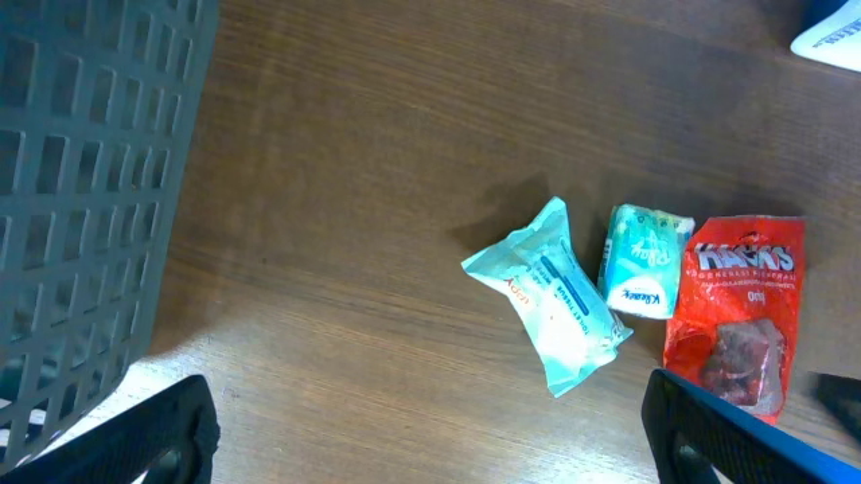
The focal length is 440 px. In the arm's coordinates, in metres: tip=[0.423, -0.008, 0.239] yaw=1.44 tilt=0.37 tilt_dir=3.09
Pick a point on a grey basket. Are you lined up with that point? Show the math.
Grey basket: at (105, 59)
Going straight down, the gripper lands at: (441, 258)
Offset right in the picture ≈ -0.169 m
Offset up in the picture ≈ 0.113 m
Picture right, in the arm's axes = (cos(yaw), sin(yaw)) = (cos(1.44), sin(1.44)) = (0.130, 0.991)
Picture up, in the arm's axes = (-sin(yaw), cos(yaw)) = (-0.991, 0.130)
Move = offset right · picture right + offset up · picture up = -0.169 · (0.130, 0.991) + 0.113 · (-0.991, 0.130) = (-0.134, -0.153) m
New position = tip + move = (0.423, -0.008) + (-0.134, -0.153) = (0.289, -0.161) m
Distance to move = √((-0.134)² + (-0.153)²) = 0.203 m
Lined up (within 0.02 m)? 0.203 ≥ 0.02, so no
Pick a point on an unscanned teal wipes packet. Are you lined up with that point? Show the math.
Unscanned teal wipes packet: at (528, 266)
Going straight down, the gripper lands at: (441, 258)
Offset right in the picture ≈ 0.060 m
Offset up in the picture ≈ -0.001 m
Picture right, in the arm's axes = (cos(yaw), sin(yaw)) = (cos(1.44), sin(1.44)) = (0.130, 0.991)
Picture up, in the arm's axes = (-sin(yaw), cos(yaw)) = (-0.991, 0.130)
Move = offset right · picture right + offset up · picture up = 0.060 · (0.130, 0.991) + (-0.001) · (-0.991, 0.130) = (0.009, 0.059) m
New position = tip + move = (0.423, -0.008) + (0.009, 0.059) = (0.432, 0.051) m
Distance to move = √(0.009² + 0.059²) = 0.060 m
Lined up (within 0.02 m)? 0.060 ≥ 0.02, so no
